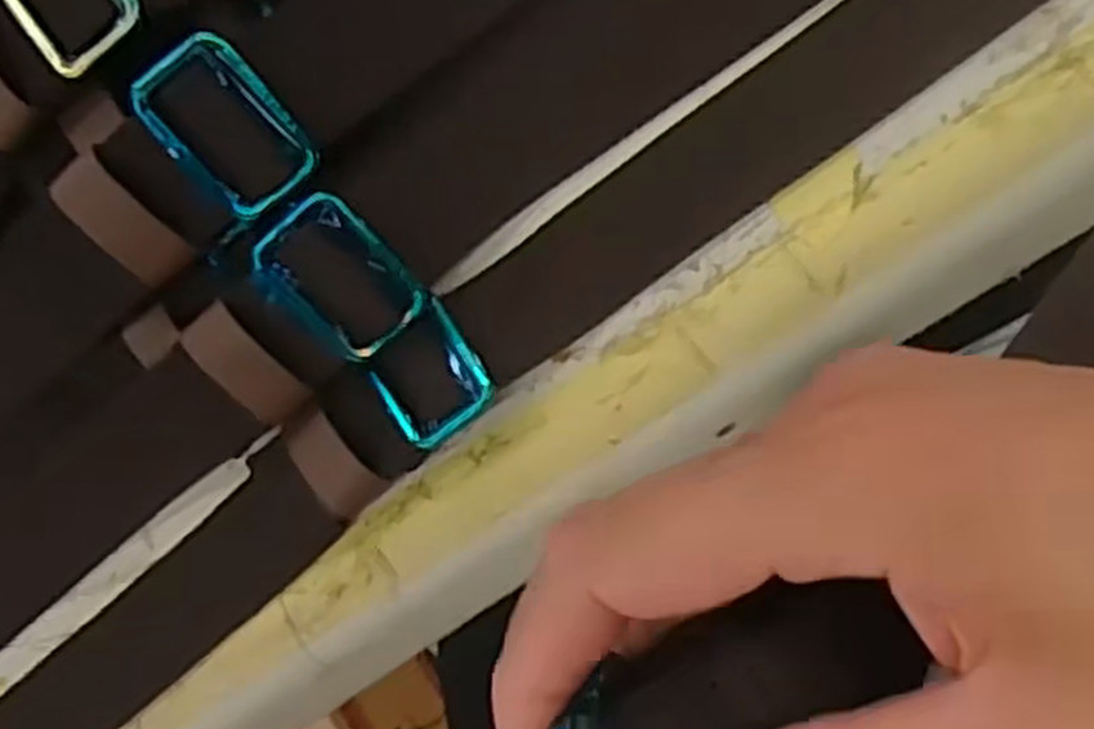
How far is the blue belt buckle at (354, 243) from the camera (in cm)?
28.9
